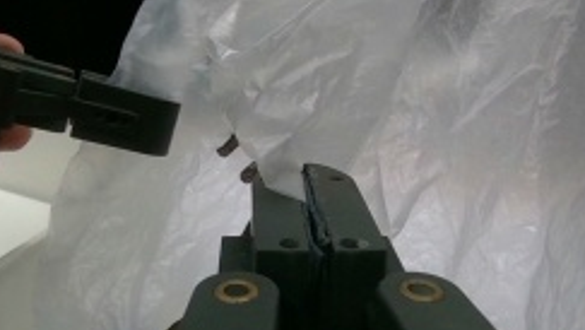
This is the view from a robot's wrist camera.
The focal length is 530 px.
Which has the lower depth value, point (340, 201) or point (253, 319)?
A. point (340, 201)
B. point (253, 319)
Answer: B. point (253, 319)
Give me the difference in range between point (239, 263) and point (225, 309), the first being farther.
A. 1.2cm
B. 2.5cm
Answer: B. 2.5cm
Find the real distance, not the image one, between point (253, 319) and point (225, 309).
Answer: 0.4cm.
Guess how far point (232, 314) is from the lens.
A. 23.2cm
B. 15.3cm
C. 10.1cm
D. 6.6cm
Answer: D. 6.6cm
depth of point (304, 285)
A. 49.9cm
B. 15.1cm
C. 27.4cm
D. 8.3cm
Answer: D. 8.3cm
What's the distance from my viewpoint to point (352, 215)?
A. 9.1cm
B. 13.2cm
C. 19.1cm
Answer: A. 9.1cm
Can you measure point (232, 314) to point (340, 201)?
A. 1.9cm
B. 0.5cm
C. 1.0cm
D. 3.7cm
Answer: D. 3.7cm
